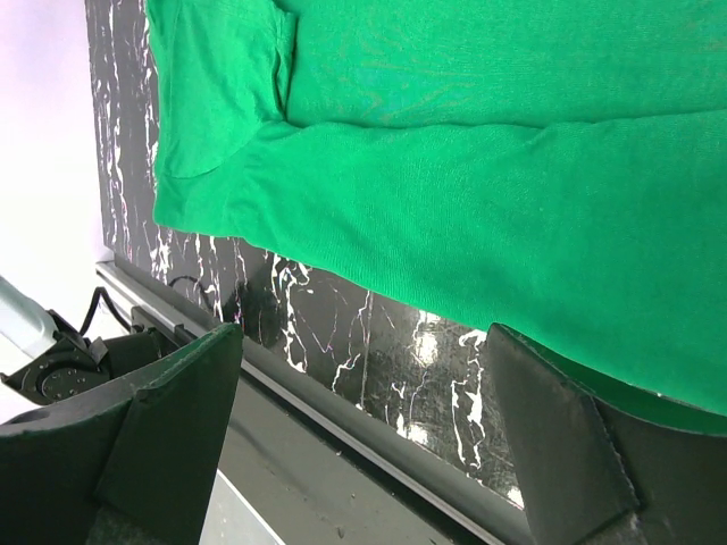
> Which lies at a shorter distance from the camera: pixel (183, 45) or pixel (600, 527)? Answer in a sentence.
I'd say pixel (600, 527).
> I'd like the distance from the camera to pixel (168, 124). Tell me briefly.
Roughly 434 millimetres from the viewpoint.
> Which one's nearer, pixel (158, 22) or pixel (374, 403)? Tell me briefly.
Should be pixel (374, 403).
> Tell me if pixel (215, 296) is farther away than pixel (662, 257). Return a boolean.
true
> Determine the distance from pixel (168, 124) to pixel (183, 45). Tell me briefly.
Around 78 millimetres.
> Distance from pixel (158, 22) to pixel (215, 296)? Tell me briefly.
Best guess: 270 millimetres.
